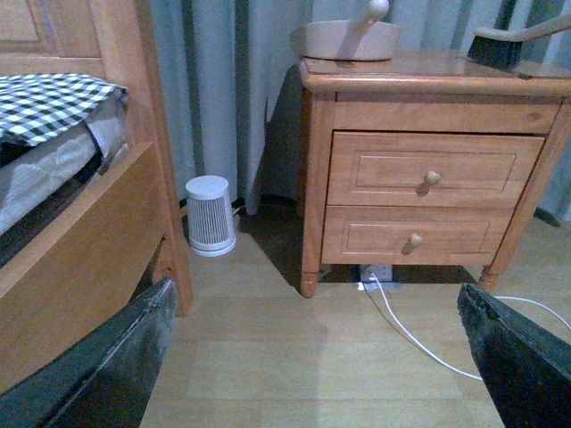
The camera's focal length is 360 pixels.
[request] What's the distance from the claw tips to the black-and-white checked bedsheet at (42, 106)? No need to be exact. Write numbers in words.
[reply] Forty-two centimetres.
